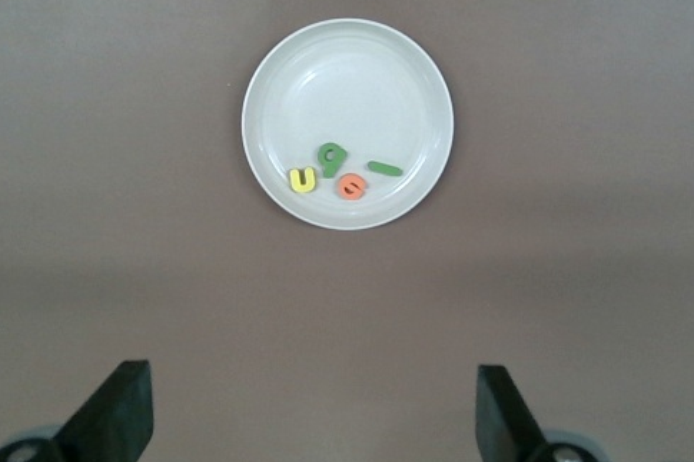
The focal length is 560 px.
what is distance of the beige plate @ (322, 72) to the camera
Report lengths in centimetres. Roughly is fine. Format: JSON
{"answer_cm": 53}
